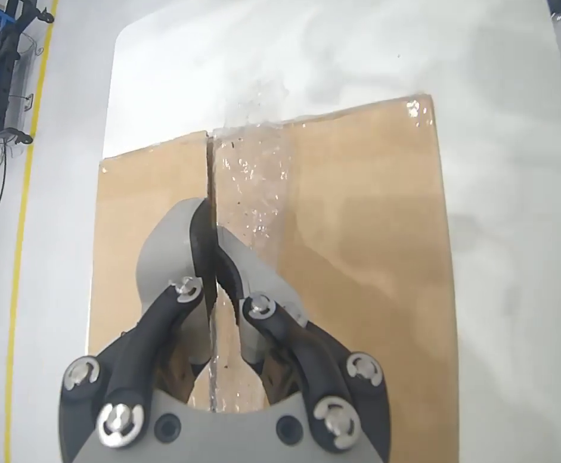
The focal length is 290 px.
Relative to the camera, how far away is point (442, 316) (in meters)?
0.132

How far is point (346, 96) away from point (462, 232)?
179mm

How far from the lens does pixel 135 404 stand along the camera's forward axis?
0.057m

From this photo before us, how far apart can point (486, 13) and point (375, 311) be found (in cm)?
32.8

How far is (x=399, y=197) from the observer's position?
143 millimetres

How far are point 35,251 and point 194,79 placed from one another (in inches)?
72.34

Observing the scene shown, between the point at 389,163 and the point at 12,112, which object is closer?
the point at 389,163

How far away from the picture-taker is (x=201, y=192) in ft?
0.573

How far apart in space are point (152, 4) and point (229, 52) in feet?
4.881

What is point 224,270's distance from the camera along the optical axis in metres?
0.107

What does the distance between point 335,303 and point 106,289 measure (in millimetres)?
169

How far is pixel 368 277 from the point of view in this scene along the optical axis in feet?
0.471

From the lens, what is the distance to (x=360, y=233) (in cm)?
14.7

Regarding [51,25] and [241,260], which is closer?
[241,260]

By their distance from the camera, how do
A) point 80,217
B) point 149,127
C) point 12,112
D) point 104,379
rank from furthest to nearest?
point 12,112 > point 80,217 > point 149,127 > point 104,379

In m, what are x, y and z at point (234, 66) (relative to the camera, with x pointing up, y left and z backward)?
(0.224, 0.061, -0.375)

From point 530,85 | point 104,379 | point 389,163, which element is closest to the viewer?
point 104,379

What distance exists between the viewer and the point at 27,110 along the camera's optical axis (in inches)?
68.98

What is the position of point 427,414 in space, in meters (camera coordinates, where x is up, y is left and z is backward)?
(-0.078, -0.063, -0.130)

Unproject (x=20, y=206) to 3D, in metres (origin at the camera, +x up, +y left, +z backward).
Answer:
(0.172, 1.777, -1.649)

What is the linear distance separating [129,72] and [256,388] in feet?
1.746

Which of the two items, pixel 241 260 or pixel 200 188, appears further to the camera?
pixel 200 188

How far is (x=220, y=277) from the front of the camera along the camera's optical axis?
111mm
